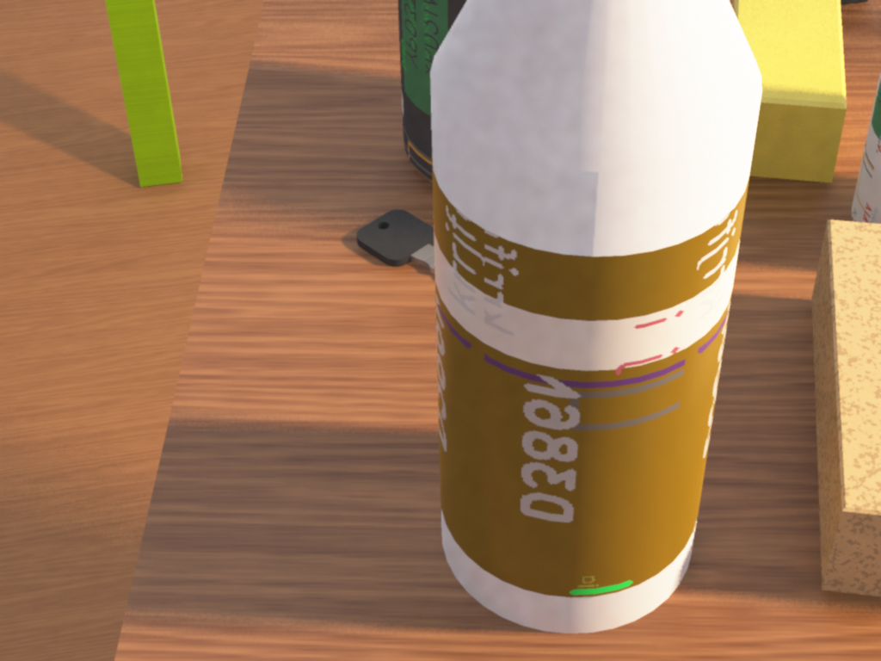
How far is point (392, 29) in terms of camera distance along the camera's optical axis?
0.60 metres

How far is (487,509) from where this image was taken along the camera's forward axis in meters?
0.36

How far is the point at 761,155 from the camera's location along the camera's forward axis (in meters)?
0.51

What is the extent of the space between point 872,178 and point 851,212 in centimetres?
3.3

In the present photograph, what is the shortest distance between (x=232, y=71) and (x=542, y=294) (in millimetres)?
1708

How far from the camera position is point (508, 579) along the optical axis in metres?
0.37

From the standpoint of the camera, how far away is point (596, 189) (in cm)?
28.4

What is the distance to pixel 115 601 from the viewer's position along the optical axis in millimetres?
1315

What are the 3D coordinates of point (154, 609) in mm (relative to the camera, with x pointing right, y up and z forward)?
(-74, -73, 386)

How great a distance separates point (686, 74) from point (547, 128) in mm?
28

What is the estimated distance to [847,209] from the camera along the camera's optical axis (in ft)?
1.66

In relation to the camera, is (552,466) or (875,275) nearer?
(552,466)

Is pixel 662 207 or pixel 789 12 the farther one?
pixel 789 12

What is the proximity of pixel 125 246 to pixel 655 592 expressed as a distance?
1380mm

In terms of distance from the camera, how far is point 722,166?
0.29m

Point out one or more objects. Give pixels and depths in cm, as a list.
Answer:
- block [797, 86]: 50.3 cm

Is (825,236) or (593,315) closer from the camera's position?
(593,315)

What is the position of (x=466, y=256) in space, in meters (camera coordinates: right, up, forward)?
(0.006, 0.015, 0.312)
